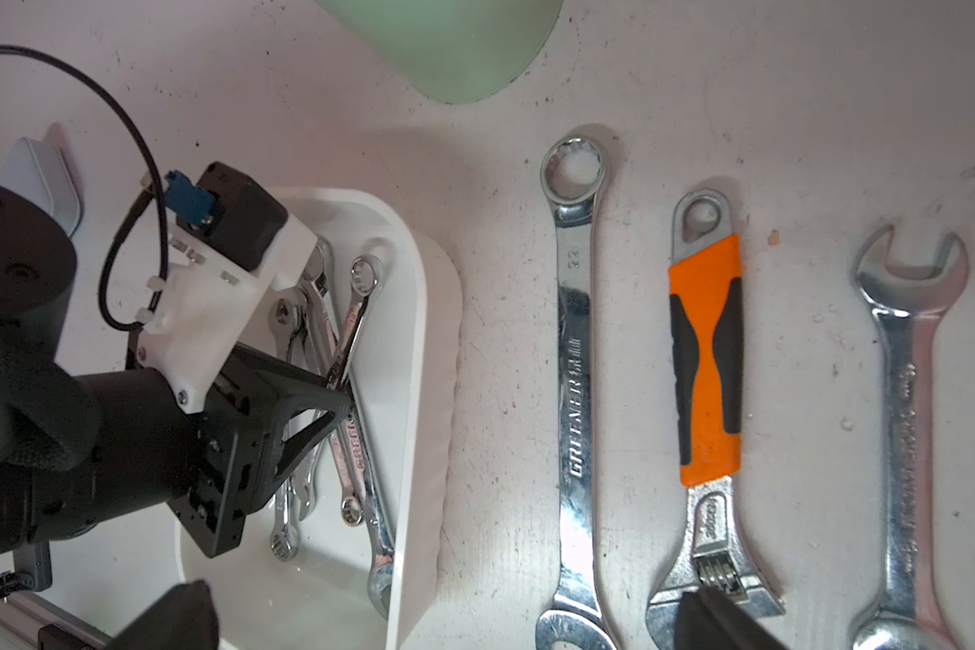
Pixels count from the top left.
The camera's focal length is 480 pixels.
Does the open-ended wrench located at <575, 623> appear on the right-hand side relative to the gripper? yes
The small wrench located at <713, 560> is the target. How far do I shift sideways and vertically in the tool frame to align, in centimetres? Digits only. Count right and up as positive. 11.4, -9.1
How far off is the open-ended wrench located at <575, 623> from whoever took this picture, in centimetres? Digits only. 24.6
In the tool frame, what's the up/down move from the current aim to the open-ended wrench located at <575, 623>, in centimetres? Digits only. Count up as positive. -14.3
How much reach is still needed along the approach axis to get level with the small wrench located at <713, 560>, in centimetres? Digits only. 9.0
